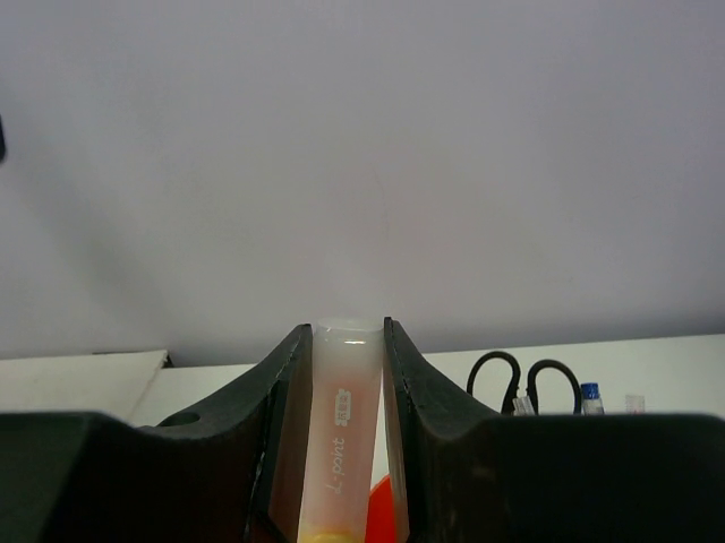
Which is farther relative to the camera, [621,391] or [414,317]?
[414,317]

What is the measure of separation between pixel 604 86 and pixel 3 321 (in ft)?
2.077

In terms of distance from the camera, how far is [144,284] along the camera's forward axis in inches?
17.92

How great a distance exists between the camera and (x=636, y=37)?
1.045ft

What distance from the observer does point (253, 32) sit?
32.8 cm

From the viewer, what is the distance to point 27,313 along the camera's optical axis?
0.483 m

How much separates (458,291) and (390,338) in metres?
0.324

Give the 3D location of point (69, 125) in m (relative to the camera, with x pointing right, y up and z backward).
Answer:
(-0.248, 0.126, -0.372)

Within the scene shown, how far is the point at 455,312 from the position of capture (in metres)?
0.452

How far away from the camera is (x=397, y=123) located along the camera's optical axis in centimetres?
35.7

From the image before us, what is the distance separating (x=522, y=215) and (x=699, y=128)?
147 millimetres

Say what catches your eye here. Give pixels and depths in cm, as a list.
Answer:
- yellow marker (342, 434): 15.0 cm

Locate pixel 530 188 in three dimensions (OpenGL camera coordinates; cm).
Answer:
(14.1, 7.4, -38.0)

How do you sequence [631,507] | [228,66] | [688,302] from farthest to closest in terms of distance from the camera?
[688,302]
[228,66]
[631,507]

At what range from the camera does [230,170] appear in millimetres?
386

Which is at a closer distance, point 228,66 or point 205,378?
point 228,66

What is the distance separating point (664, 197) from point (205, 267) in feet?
1.383

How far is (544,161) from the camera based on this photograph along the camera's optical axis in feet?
1.206
